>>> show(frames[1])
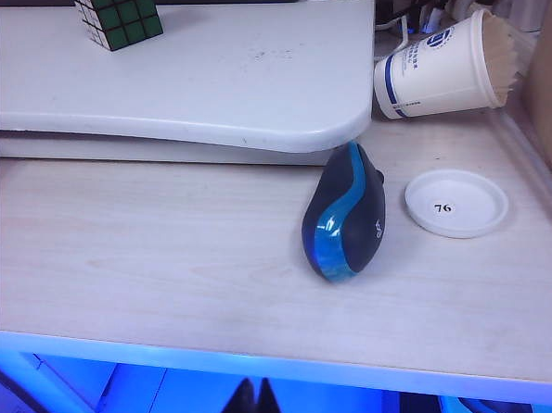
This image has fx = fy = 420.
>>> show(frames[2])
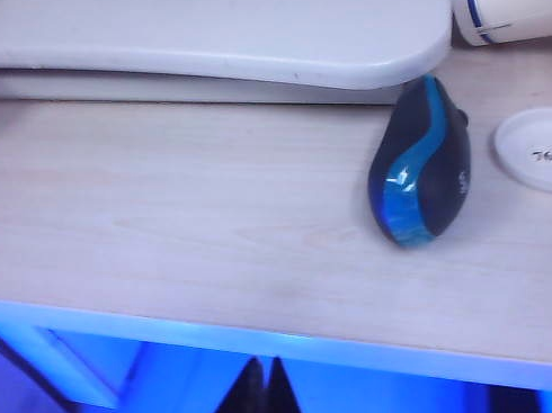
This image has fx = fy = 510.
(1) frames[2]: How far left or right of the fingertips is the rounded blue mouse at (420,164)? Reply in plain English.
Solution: 0.054 m to the right, more or less.
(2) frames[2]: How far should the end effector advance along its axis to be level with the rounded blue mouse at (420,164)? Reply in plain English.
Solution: The rounded blue mouse at (420,164): 0.136 m.
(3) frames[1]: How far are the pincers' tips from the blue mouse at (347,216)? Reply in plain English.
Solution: The fingertips are 0.148 m from the blue mouse at (347,216).
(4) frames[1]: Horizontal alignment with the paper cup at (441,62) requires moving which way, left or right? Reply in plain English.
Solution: My answer: right.
